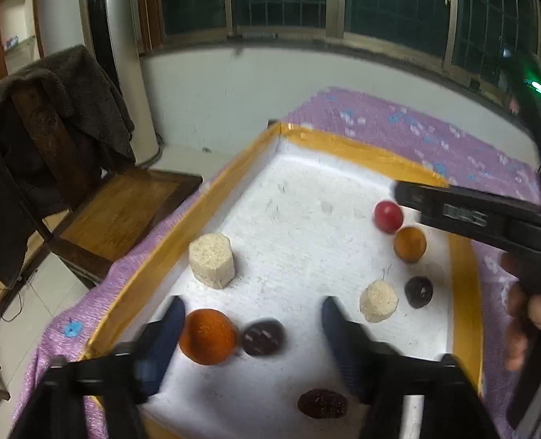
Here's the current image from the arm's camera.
The spot at pixel column 150, row 303 vs the spot at pixel column 145, row 106: is the first one nearer the camera? True or false?
=> True.
How far do you reckon the spot at pixel column 103, row 127 is from the spot at pixel column 145, row 106? Answer in a sentence.
=> A string stretched from the spot at pixel column 103, row 127 to the spot at pixel column 145, row 106 would measure 102 cm.
camera-to-spot at pixel column 269, row 36 minus camera-to-spot at pixel column 336, row 118? Answer in a sentence.
=> From the viewpoint, the spot at pixel column 269, row 36 is farther than the spot at pixel column 336, row 118 by approximately 63 cm.
Give the 3D distance separating the spot at pixel column 364, row 407 and the spot at pixel column 336, row 118. Answer in a sentence.
=> In the real scene, the spot at pixel column 364, row 407 and the spot at pixel column 336, row 118 are separated by 44 cm, point to point.
